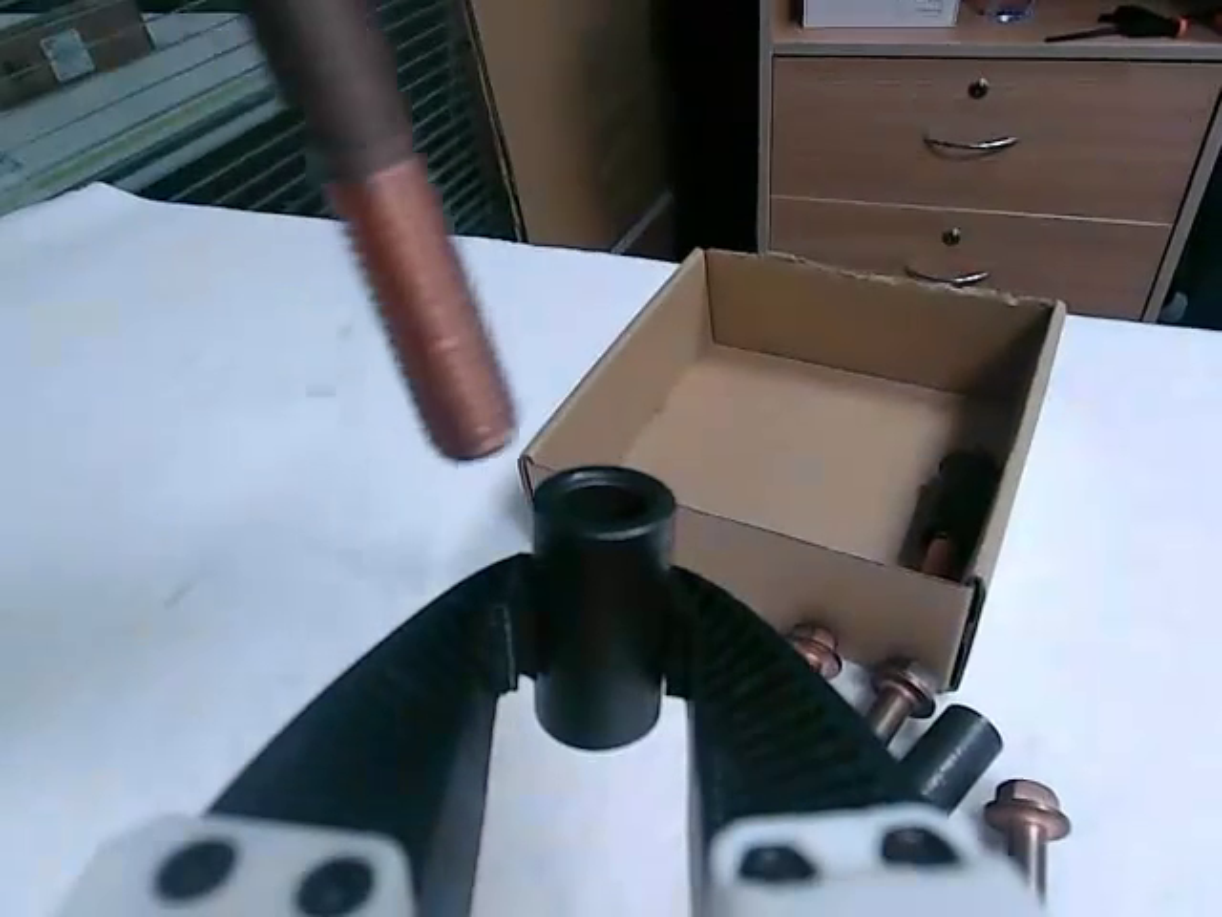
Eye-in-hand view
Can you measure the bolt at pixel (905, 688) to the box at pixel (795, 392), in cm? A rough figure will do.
~16 cm
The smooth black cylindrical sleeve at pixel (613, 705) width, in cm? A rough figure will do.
~2 cm
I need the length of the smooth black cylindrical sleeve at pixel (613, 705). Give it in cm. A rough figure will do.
~4 cm
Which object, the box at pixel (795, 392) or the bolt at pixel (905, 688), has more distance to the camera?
the box
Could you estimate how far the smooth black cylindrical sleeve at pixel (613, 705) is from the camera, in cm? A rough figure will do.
~13 cm
